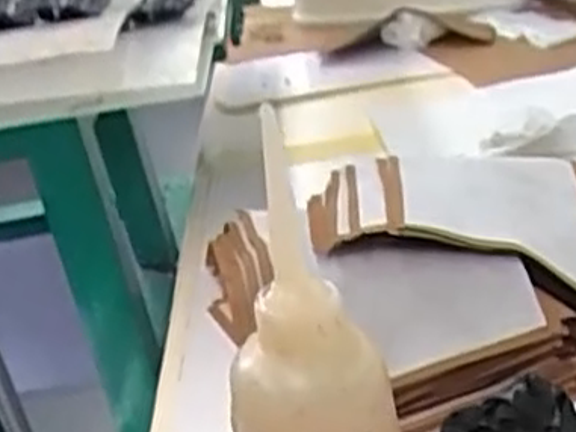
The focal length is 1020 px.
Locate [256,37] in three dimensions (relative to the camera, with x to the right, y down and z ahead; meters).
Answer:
(-0.033, -0.193, 1.126)

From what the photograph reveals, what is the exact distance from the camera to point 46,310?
117.3 cm

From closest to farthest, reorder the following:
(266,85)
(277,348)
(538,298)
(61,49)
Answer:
(277,348) → (538,298) → (61,49) → (266,85)

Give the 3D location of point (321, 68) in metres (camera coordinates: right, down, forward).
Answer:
(0.032, -0.139, 0.973)

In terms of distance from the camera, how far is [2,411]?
100.4 cm

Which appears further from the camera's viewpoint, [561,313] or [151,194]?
[151,194]

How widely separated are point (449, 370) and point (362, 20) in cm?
60.5

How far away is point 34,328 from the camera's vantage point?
47.49 inches

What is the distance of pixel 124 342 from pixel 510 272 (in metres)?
0.368

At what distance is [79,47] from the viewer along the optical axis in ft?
1.860

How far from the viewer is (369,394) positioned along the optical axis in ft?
1.163

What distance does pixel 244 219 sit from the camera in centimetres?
56.5

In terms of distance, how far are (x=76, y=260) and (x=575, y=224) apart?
1.187ft

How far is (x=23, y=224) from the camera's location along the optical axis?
1.058 m

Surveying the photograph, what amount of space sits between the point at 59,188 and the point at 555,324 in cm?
36.4

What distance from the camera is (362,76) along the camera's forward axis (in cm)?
96.3

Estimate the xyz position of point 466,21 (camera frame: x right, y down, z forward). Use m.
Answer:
(0.171, -0.186, 0.977)

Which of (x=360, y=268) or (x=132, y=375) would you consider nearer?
(x=360, y=268)

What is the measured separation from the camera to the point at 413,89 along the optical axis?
878 mm

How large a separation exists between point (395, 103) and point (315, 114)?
0.072 metres

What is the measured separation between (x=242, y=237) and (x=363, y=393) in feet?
0.664

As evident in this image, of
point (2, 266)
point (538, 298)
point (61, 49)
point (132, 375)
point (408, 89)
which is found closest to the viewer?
point (538, 298)
